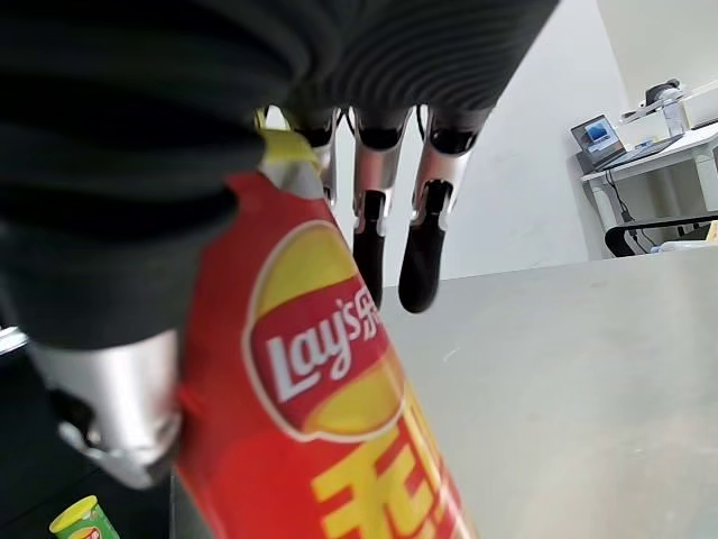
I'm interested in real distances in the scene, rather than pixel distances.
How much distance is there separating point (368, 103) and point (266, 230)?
0.123ft

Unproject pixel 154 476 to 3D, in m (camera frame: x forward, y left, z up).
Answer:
(0.070, 0.037, -0.037)

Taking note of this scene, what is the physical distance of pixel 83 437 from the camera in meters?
0.062

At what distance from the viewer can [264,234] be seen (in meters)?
0.075

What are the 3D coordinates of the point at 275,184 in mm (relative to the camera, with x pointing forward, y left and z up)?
(77, 14, 22)

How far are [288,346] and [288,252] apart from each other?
0.066 feet

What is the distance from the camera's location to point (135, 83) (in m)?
0.042

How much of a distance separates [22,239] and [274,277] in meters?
0.040

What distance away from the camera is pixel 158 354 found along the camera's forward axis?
0.060m

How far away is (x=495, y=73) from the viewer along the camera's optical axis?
7.5cm

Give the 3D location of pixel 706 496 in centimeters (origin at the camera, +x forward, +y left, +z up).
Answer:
(13.3, -14.0, -8.1)

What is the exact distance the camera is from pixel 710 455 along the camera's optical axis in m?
0.147

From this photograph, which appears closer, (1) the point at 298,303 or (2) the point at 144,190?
(2) the point at 144,190

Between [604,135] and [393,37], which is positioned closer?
[393,37]

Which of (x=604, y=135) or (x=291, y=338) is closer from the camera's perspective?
(x=291, y=338)

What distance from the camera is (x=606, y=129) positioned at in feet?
4.031

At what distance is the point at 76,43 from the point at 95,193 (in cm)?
1.6

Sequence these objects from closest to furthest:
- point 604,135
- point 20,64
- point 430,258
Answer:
point 20,64 < point 430,258 < point 604,135

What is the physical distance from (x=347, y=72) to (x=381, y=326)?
0.186ft

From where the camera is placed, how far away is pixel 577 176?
1.222 metres

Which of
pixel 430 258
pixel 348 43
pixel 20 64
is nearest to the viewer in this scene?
pixel 20 64

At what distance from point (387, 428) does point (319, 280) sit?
3.8 centimetres

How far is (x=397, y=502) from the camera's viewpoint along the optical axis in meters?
0.080
